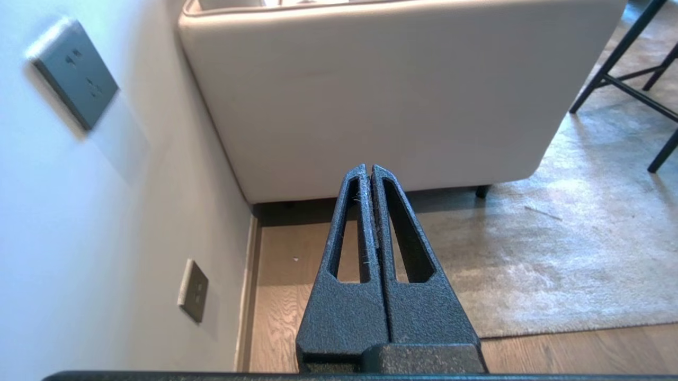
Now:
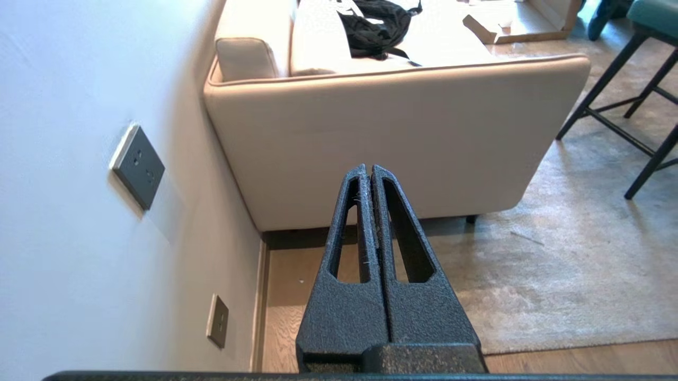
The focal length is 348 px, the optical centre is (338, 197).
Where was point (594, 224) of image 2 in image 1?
[616, 198]
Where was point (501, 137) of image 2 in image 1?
[520, 87]
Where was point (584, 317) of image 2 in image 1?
[610, 296]
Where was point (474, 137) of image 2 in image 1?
[490, 86]
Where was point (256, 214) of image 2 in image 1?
[244, 182]
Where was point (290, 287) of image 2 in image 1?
[283, 265]
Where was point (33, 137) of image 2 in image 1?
out of view
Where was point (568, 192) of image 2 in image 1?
[585, 166]
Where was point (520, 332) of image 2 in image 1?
[540, 312]
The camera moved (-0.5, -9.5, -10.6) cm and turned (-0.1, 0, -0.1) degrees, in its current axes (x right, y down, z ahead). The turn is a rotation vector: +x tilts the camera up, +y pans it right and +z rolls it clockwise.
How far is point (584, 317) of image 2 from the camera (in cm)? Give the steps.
Match in image 1: (610, 296)
Lens distortion: small
Without the rotation = (610, 296) rotated by (0.1, 0, 0.1) degrees = (610, 296)
Parallax in x = 610 - 584 = 26 px
Pixels from centre = 610 - 338 = 272 px
Depth = (focal length * move right - pixels from centre * move ahead) / parallax = (348 * (-0.5) - 272 * (-10.6)) / 26 = (-174 - (-2883.2)) / 26 = 2709.2 / 26 = 104.2 cm
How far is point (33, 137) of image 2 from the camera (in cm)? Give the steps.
Match in image 1: out of view, so can't triangulate
Depth ~ 30.7 cm
